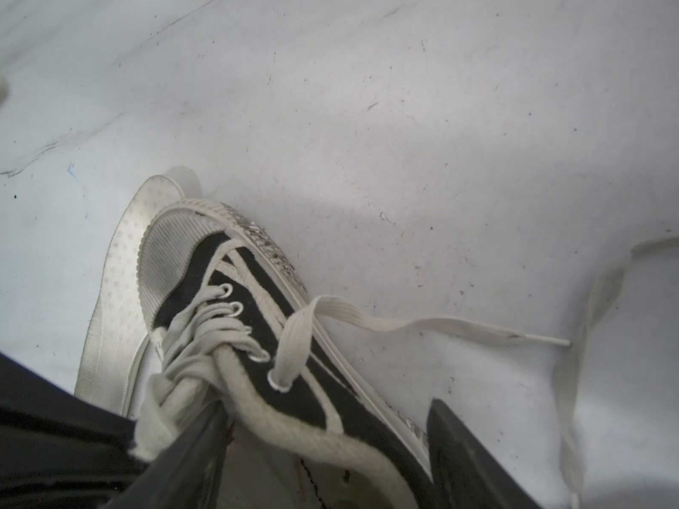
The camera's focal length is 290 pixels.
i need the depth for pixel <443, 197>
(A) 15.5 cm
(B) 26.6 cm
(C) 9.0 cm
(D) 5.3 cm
A

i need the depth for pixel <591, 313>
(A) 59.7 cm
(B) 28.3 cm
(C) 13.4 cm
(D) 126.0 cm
C

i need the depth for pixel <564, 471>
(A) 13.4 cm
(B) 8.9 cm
A

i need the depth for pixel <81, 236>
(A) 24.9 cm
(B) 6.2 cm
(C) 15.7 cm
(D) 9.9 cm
A

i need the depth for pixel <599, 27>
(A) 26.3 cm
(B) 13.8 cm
B

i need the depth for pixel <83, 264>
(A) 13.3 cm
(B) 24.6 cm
B

